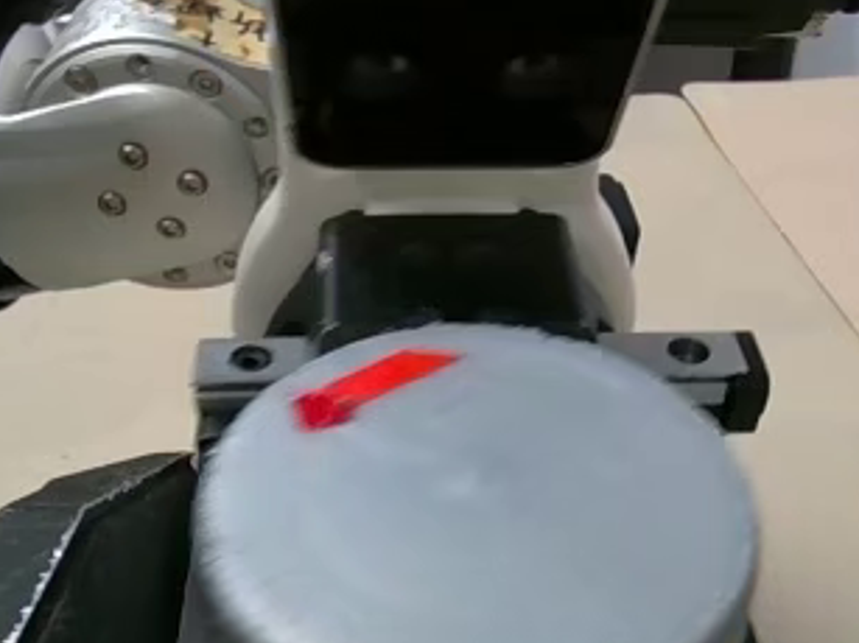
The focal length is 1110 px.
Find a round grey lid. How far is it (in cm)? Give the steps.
Position in the image: (482, 582)
Endpoints: (200, 559), (756, 559)
Apparent span = 756 - 200 = 556 px
Physical span: about 4.2 cm
Depth = focal length * physical span / apparent span = 1110 * 4.2 / 556 = 8.4 cm
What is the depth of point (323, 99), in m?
0.123
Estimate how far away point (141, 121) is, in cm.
20.3
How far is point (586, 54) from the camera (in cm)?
11.9
